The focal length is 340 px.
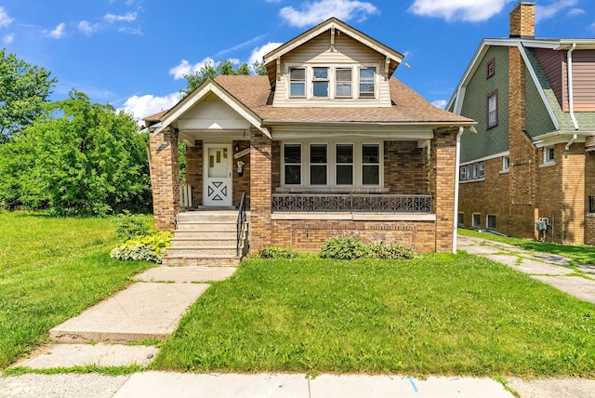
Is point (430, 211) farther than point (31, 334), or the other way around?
point (430, 211)

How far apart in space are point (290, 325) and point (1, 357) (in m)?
3.18

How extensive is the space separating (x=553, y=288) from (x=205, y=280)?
6744mm

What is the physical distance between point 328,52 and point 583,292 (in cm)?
936

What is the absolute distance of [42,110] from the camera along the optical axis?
3409cm

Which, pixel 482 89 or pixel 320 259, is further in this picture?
pixel 482 89

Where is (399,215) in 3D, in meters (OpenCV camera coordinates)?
(2.98, 0.48, 9.92)

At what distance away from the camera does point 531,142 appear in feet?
44.6

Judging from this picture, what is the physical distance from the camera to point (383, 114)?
33.9 ft

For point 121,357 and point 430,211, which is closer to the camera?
point 121,357

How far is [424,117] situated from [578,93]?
7289 millimetres

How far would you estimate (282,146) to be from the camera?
1194 cm

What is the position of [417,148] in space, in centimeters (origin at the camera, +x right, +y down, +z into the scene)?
(421, -177, 1184)

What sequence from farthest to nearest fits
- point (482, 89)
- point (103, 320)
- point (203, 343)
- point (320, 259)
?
point (482, 89) → point (320, 259) → point (103, 320) → point (203, 343)

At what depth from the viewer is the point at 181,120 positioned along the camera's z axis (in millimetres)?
9820

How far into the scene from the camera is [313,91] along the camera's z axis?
11.4 meters

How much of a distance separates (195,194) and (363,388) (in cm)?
1029

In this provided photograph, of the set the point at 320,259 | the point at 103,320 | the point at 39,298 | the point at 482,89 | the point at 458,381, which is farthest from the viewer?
the point at 482,89

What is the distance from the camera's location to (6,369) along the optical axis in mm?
3494

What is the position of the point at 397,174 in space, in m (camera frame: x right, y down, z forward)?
(3.50, -0.86, 11.86)

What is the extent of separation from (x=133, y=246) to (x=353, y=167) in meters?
7.37

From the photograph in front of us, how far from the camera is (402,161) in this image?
38.9ft

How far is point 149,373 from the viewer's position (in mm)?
3416
